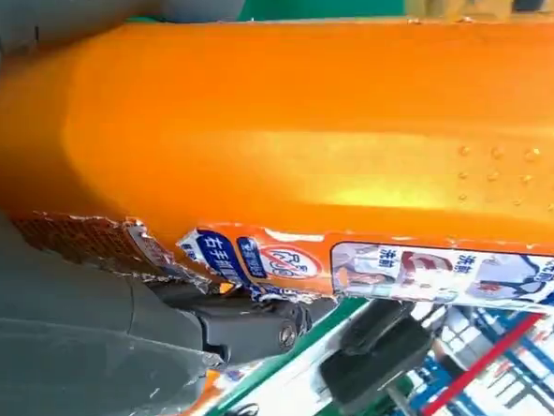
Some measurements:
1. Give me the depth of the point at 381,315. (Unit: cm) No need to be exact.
78cm.
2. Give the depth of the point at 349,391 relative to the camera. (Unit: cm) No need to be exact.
89cm.
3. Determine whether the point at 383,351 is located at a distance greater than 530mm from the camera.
Yes.
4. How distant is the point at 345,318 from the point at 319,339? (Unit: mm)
64mm.
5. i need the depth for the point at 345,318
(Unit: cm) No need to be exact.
77cm.
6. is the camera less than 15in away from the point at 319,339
No.
